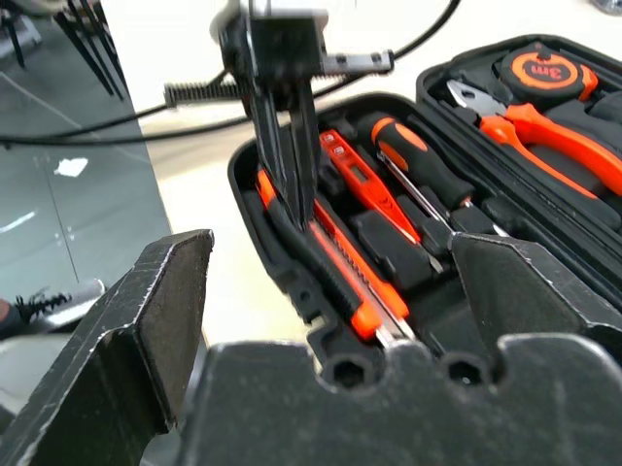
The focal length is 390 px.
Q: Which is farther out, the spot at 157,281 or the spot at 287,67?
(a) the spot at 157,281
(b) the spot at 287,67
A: (b) the spot at 287,67
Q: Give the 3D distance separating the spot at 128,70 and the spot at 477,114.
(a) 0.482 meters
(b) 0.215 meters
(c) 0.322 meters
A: (c) 0.322 meters
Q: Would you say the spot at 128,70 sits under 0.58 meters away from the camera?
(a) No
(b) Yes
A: (b) Yes
